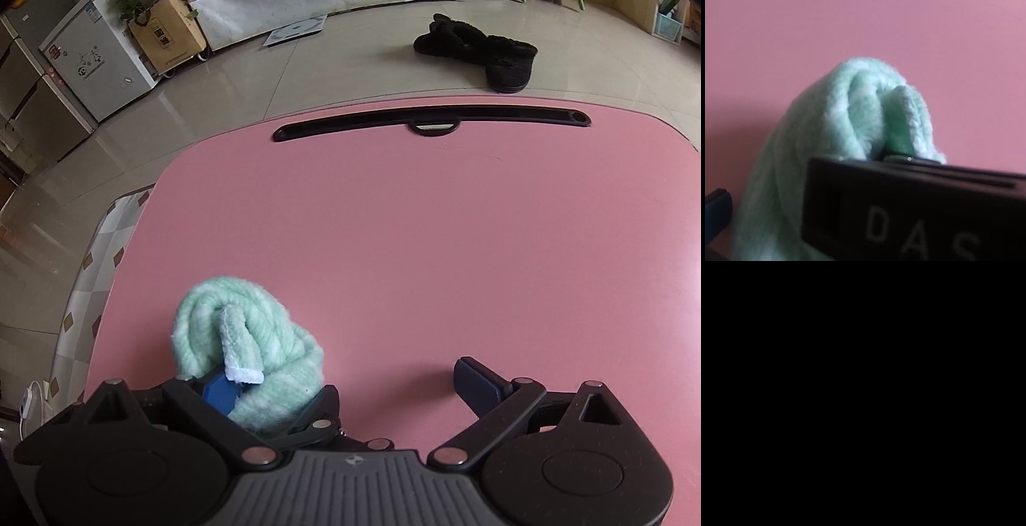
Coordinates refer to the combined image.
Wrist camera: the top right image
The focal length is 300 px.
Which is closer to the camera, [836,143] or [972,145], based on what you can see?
[836,143]

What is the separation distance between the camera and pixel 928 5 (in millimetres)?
230

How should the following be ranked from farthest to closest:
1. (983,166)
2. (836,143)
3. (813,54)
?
(813,54) > (983,166) > (836,143)

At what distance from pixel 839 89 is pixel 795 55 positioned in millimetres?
104

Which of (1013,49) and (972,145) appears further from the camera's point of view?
(1013,49)

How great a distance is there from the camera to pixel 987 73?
205 millimetres

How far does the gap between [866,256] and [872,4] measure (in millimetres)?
204

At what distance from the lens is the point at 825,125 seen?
0.10 metres

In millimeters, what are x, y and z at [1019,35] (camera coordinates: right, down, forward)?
(136, -81, 229)

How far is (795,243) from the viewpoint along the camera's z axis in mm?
109

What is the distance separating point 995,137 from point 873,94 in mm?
111

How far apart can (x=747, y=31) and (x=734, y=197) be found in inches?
4.84

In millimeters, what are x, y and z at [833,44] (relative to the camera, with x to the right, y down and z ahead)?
(-22, -59, 201)

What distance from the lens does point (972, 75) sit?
0.20 metres

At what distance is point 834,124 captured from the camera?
3.92 inches

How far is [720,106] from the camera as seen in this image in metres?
0.17

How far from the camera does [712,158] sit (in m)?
0.16
